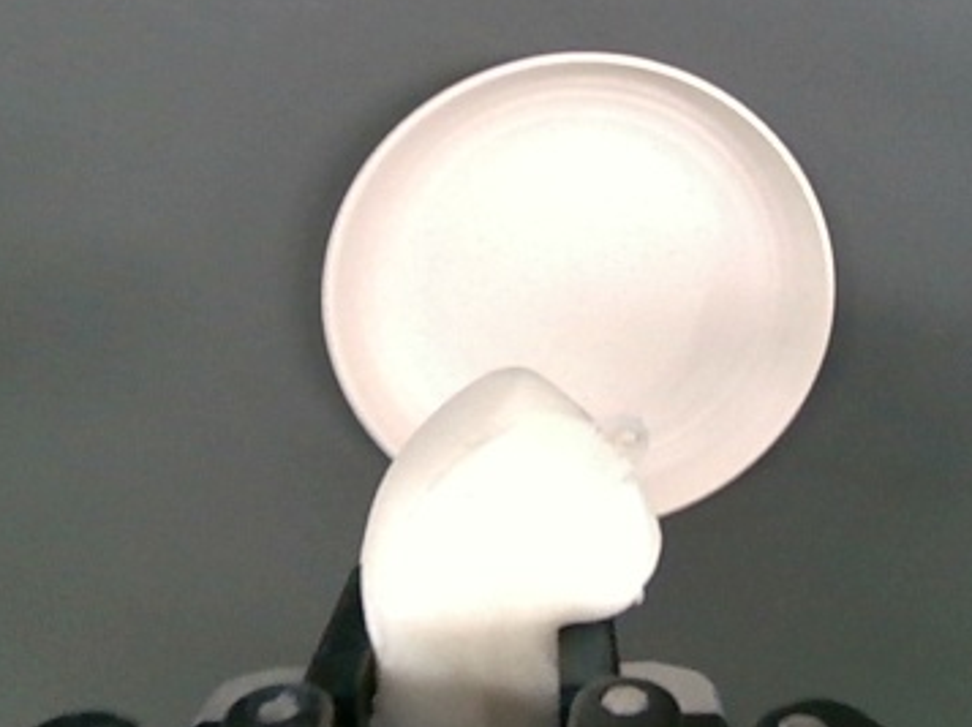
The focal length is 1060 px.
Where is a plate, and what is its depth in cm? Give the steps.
Position in the image: (584, 219)
Edge pixels: (340, 216), (829, 325)
Apparent size = √((829 − 340)² + (325 − 216)²) = 501 px
True size ≈ 19.2 cm
Depth = focal length × true size / apparent size = 1060 × 19.2 / 501 = 40.6 cm
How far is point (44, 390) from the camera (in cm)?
44.2
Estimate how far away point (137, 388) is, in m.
0.44
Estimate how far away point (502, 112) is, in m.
0.40
